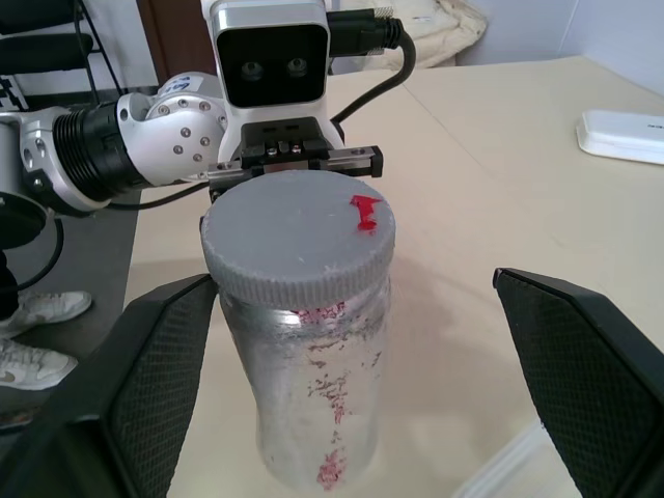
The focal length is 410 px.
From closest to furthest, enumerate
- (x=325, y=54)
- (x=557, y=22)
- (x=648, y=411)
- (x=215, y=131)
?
(x=648, y=411), (x=325, y=54), (x=215, y=131), (x=557, y=22)

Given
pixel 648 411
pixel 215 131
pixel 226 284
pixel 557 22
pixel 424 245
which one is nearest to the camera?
pixel 648 411

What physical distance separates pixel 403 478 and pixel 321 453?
14.3 centimetres

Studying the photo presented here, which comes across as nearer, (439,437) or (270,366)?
(270,366)

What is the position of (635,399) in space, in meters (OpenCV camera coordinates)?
(0.046, 0.022, 0.059)

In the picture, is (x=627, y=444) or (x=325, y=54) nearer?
(x=627, y=444)

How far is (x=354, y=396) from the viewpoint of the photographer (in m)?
0.11

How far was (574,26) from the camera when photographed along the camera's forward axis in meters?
0.77

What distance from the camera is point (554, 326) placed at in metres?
0.08

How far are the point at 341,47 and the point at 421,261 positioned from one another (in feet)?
0.75

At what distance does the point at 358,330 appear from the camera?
0.09m

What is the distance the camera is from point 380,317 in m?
0.10

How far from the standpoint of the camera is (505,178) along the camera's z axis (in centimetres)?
46.2

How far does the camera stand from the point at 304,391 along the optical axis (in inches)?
3.94

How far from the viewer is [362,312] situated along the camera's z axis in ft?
0.30

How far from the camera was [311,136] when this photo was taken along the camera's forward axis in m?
0.18

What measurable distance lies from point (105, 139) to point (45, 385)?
1034 millimetres

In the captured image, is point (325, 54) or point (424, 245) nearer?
point (325, 54)

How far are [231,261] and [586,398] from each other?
0.227 ft

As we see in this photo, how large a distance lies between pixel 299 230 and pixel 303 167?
0.257 ft

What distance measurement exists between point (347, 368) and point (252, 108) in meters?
0.12

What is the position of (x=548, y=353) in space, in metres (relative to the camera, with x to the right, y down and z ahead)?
(0.045, 0.021, 0.081)

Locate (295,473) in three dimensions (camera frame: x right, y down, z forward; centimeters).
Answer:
(-0.8, 6.8, 12.2)
